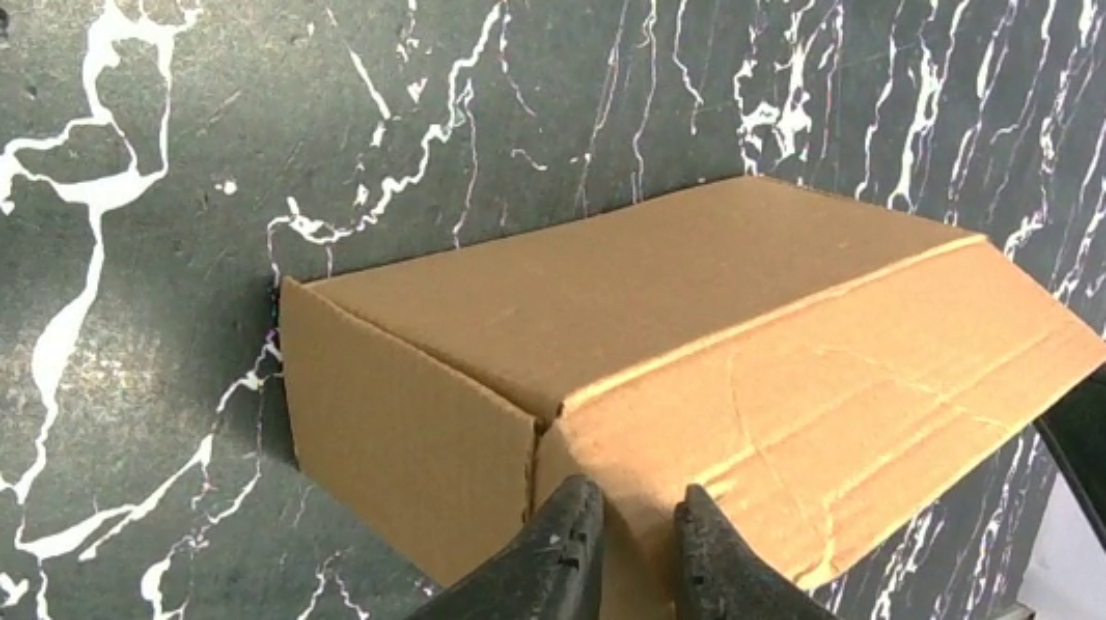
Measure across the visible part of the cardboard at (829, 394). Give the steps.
True size ≈ 20.5 cm
Opposite edges: (344, 505), (1093, 335)
Size in the image = √((1093 − 344)² + (505 − 335)²) = 768 px
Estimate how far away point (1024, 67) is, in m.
0.469
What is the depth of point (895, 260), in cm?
23.9
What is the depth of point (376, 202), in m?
0.220
